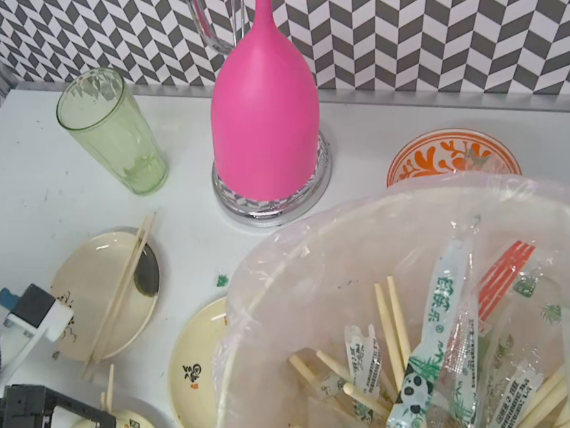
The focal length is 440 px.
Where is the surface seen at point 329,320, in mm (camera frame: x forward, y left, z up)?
(233, -22, -53)

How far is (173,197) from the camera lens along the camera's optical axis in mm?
552

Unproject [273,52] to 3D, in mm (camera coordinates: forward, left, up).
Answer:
(277, 8, 92)

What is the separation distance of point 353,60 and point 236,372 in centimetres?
42.4

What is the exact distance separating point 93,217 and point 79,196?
0.153 ft

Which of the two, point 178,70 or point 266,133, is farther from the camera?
point 178,70

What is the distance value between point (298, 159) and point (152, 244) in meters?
0.271

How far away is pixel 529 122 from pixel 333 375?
0.413 meters

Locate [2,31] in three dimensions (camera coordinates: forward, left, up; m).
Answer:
(0.634, 0.436, 0.263)

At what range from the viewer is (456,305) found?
20.2 cm

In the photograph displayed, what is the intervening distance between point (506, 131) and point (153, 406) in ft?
1.560

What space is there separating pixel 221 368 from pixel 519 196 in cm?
14.7

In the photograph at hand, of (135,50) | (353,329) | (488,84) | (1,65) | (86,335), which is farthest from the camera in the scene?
(1,65)

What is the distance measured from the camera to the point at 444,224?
0.214m

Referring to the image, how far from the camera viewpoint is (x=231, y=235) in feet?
1.680

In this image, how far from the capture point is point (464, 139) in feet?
1.599

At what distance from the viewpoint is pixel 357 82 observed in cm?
56.2

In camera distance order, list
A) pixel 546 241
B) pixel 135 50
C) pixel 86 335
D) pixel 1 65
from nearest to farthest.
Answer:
pixel 546 241, pixel 86 335, pixel 135 50, pixel 1 65

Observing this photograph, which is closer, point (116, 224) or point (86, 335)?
point (86, 335)

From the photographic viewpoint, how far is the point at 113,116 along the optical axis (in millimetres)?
461

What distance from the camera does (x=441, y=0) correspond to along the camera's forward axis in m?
0.458

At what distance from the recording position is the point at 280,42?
0.281 meters
